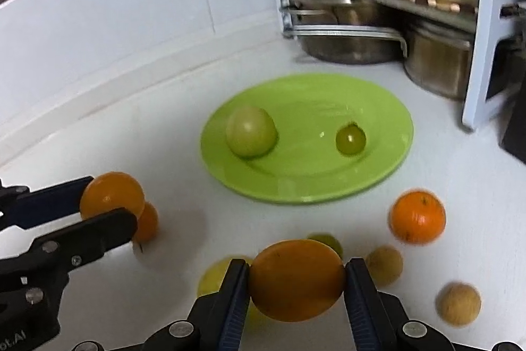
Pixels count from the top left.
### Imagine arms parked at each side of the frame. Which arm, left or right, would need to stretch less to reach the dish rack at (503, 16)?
right

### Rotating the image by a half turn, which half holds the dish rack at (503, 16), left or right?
left

